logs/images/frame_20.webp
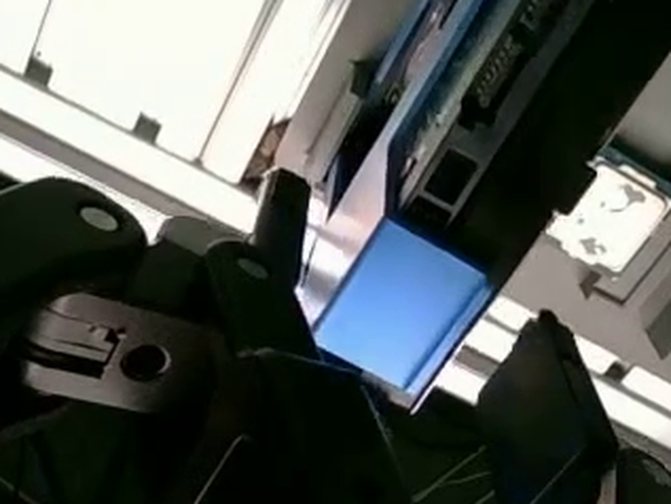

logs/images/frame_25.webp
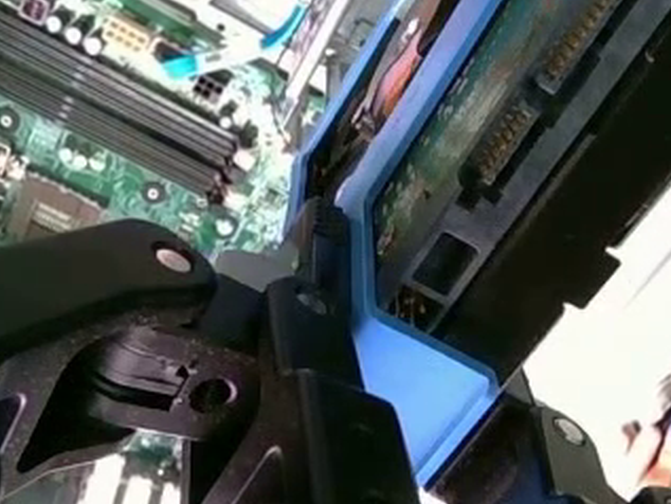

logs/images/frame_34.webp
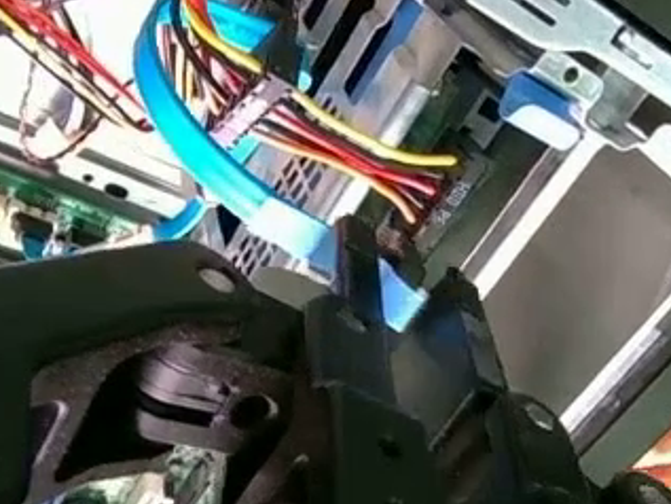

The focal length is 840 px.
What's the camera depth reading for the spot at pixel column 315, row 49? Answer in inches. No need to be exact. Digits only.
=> 10
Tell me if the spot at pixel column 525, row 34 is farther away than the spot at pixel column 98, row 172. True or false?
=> False.
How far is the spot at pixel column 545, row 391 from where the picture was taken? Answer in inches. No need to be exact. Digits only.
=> 10
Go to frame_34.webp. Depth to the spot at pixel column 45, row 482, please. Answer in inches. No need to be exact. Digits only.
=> 3
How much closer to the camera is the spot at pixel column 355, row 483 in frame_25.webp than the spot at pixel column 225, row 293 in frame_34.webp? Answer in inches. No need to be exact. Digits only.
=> 1
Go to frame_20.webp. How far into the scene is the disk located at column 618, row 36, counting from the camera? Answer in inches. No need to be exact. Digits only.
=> 5
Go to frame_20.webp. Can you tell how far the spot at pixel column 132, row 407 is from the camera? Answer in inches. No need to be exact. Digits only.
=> 4
